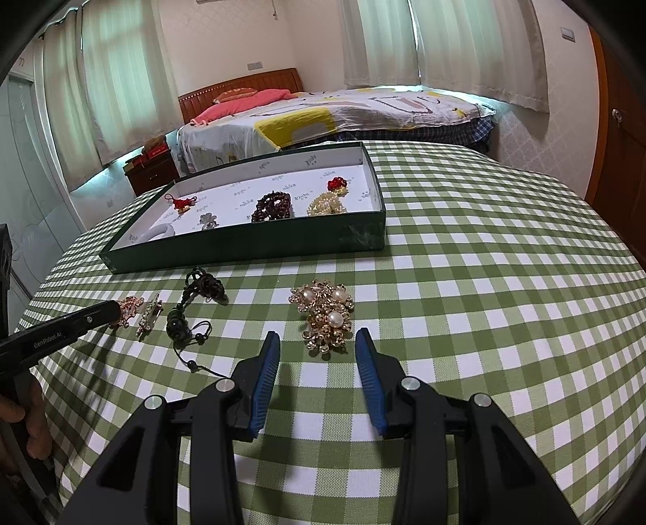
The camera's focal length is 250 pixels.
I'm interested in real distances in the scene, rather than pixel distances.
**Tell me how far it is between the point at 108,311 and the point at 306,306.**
177 mm

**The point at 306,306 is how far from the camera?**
145 mm

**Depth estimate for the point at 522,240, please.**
172 mm

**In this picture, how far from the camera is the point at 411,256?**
180 mm

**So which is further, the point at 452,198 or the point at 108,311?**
The point at 452,198

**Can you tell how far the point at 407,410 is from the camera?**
67 mm

